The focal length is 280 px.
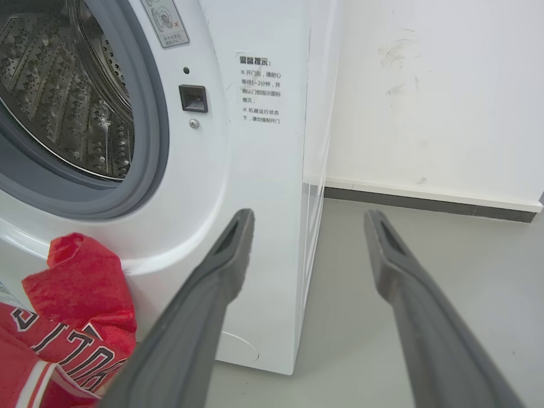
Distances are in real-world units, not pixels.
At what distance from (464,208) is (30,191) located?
1.029 m

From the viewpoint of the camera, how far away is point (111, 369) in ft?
1.270

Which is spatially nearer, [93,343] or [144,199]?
[144,199]

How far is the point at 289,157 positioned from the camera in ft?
0.765

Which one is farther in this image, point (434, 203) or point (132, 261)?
point (434, 203)

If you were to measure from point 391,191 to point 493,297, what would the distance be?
0.403 metres

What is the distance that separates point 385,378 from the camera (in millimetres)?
489

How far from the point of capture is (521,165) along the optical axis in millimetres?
706

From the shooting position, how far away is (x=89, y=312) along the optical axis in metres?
0.403

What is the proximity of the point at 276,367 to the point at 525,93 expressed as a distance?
85.2 cm

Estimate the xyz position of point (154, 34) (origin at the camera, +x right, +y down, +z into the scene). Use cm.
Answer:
(-9.2, -13.3, 22.4)

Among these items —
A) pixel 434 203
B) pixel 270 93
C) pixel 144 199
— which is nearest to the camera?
pixel 270 93

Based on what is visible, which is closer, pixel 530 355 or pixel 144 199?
pixel 144 199

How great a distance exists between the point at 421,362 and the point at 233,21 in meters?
0.210

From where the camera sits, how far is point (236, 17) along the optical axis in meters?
0.183

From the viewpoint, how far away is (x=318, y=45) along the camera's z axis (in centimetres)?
22.2

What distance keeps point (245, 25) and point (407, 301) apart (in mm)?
192

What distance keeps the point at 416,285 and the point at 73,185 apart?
18.97 inches

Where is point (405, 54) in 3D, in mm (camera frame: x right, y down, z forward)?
(335, -379, 660)

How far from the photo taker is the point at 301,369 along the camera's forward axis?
51.7 centimetres

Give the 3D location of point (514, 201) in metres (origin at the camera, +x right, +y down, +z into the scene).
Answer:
(0.745, -0.008, 0.765)

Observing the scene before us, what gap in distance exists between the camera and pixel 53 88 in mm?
516

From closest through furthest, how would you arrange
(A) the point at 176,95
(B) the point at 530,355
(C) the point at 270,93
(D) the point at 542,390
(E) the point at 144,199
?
(C) the point at 270,93
(A) the point at 176,95
(E) the point at 144,199
(D) the point at 542,390
(B) the point at 530,355
